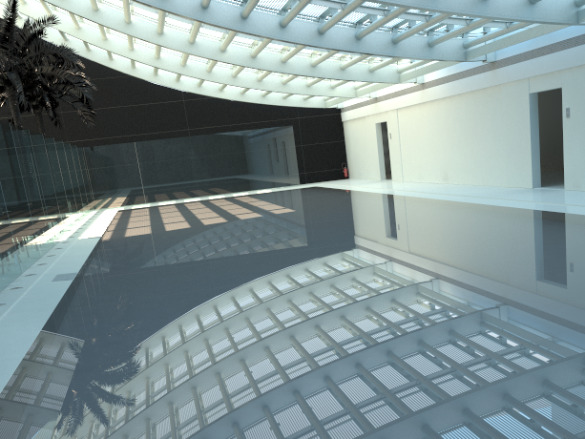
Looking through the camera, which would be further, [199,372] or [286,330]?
[286,330]

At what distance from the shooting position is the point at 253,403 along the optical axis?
554 cm

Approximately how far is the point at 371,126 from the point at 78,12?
44.0ft

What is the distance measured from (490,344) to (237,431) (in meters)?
2.35

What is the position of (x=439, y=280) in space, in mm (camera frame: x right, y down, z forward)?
(1685, 672, 9620)

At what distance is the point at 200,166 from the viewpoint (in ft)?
130

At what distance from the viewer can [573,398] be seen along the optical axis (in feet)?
15.7

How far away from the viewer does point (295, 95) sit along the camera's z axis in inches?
1610

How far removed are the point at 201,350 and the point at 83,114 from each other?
34.1 metres

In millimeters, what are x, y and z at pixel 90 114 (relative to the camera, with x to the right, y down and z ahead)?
(-8265, -4051, 37287)

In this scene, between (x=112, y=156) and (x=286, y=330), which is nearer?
(x=286, y=330)

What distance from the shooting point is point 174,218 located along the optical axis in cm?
2744

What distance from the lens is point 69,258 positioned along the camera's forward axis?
17.7 m

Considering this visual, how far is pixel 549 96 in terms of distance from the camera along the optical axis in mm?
29737

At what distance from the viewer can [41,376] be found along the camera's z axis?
7.17 metres

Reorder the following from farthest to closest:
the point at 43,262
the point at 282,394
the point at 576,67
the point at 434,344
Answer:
the point at 576,67
the point at 43,262
the point at 434,344
the point at 282,394

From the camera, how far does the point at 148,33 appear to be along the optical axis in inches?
1095

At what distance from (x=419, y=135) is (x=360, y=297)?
22.0m

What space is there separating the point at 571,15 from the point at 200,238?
8.75 meters

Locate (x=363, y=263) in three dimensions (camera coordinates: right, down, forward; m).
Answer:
(0.98, 0.60, 11.75)

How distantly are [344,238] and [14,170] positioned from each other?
659cm

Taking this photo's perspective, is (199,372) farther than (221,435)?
Yes

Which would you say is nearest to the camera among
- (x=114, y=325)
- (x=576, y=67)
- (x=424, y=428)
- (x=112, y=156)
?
(x=424, y=428)
